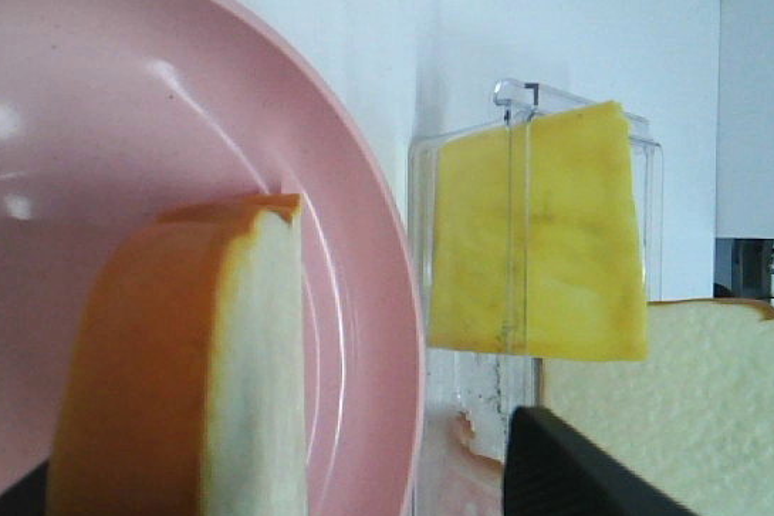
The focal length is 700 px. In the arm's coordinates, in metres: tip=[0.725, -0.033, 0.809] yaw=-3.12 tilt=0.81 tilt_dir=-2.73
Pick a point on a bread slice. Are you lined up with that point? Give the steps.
Bread slice: pixel (176, 498)
Spot straight below the gripper: (99, 380)
Offset right in the image ≈ -0.045 m (measured in the arm's xy plane; from this camera angle, the point appears right of the landing spot)
Offset up in the image ≈ 0.013 m (measured in the arm's xy plane; from this camera angle, the point appears below the landing spot)
Image right, in the arm's axes = (cos(yaw), sin(yaw)) = (cos(-3.12), sin(-3.12)) = (-1.000, -0.022)
Image up, in the arm's axes = (-sin(yaw), cos(yaw)) = (0.022, -1.000)
Move = offset right × image right + offset up × image up = -0.045 × (-1.000, -0.022) + 0.013 × (0.022, -1.000) = (0.045, -0.012) m
New position = tip + move = (0.725, -0.033) + (0.045, -0.012) = (0.770, -0.045) m
Distance to move = √(0.045² + (-0.012)²) = 0.047 m
Lined up (within 0.02 m)? 0.047 ≥ 0.02, so no
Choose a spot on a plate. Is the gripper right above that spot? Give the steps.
Plate: pixel (54, 104)
Spot straight below the gripper: (99, 380)
Offset right in the image ≈ -0.012 m
Offset up in the image ≈ 0.066 m
Image right, in the arm's axes = (cos(yaw), sin(yaw)) = (cos(-3.12), sin(-3.12)) = (-1.000, -0.022)
Image up, in the arm's axes = (-sin(yaw), cos(yaw)) = (0.022, -1.000)
Move = offset right × image right + offset up × image up = -0.012 × (-1.000, -0.022) + 0.066 × (0.022, -1.000) = (0.013, -0.066) m
New position = tip + move = (0.725, -0.033) + (0.013, -0.066) = (0.738, -0.099) m
Distance to move = √(0.013² + (-0.066)²) = 0.067 m
Lined up (within 0.02 m)? 0.067 ≥ 0.02, so no
